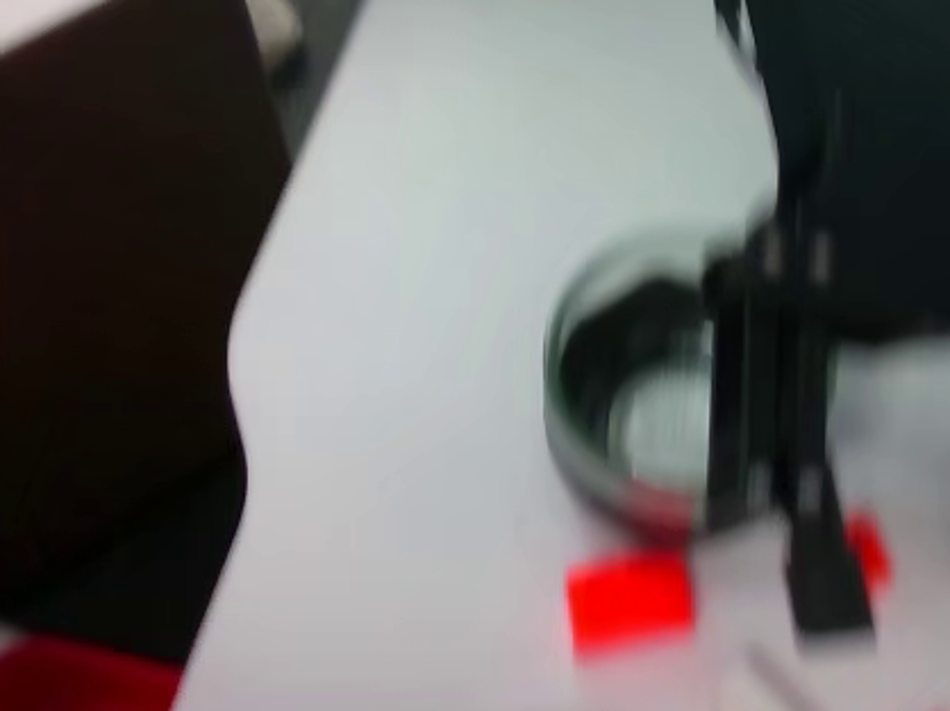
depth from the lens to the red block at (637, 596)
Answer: Estimated at 347 mm.
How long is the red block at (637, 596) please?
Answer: My estimate is 31 mm.
